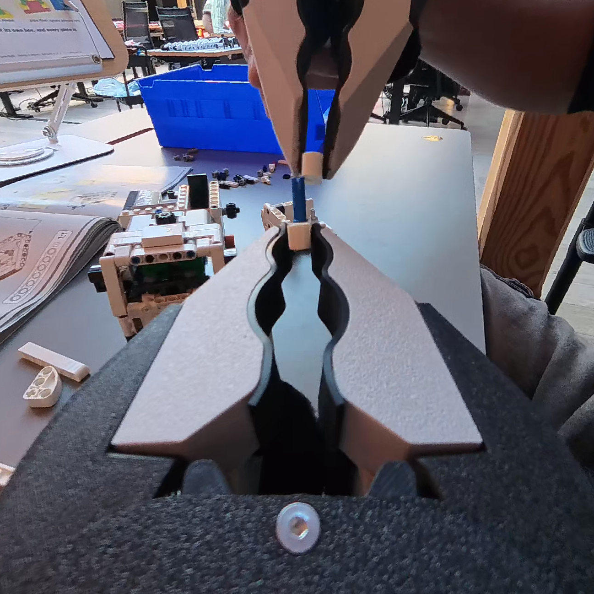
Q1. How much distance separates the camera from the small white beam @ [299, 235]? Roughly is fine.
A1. 0.13 m

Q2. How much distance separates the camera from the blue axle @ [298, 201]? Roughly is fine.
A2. 0.13 m

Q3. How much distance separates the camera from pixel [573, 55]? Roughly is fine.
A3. 0.28 m

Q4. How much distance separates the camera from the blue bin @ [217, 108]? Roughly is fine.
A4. 0.54 m

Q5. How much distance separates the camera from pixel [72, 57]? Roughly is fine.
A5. 0.48 m

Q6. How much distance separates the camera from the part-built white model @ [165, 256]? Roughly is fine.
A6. 0.23 m

